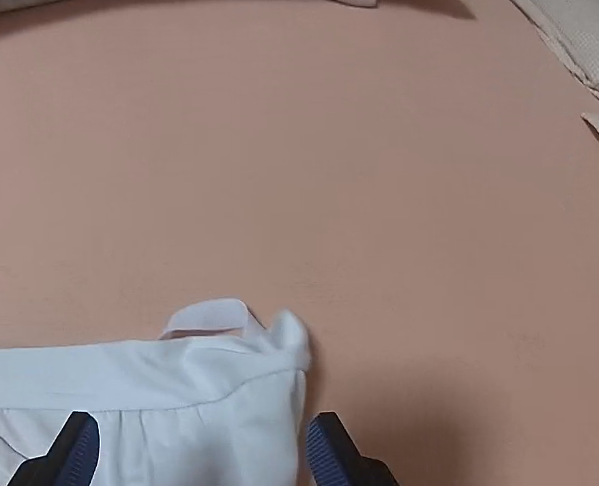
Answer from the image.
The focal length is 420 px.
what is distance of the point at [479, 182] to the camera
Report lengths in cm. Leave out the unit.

26.6

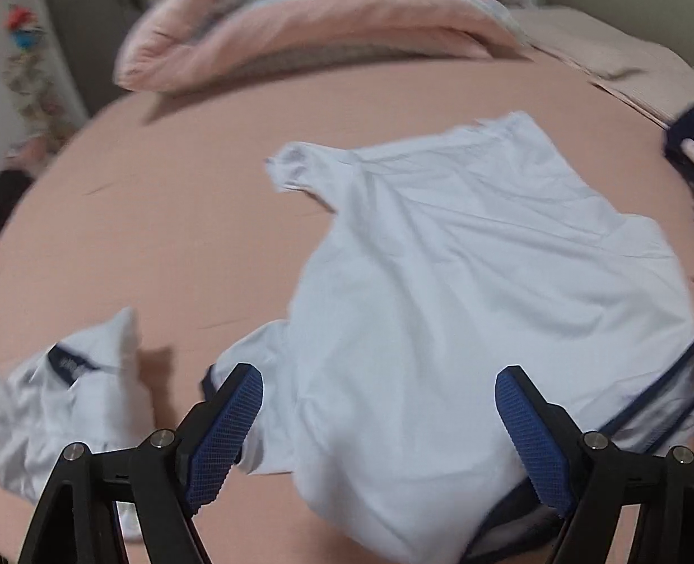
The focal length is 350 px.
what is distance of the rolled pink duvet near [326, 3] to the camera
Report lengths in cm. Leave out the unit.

51.8

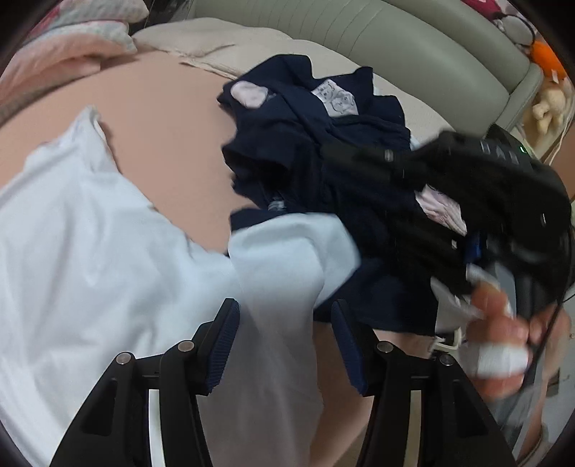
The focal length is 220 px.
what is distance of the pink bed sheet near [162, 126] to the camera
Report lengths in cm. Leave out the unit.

22.2

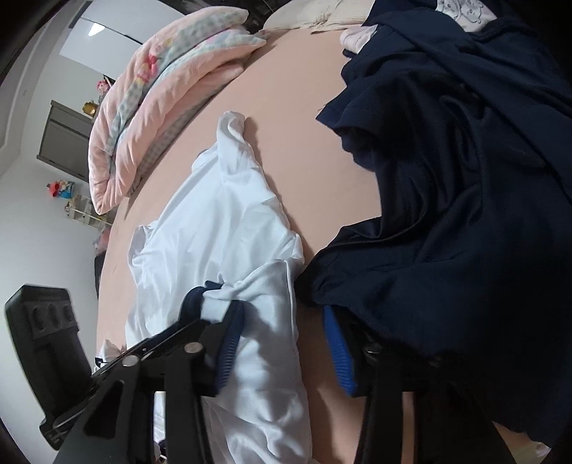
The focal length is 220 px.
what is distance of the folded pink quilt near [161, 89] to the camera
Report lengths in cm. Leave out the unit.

43.3

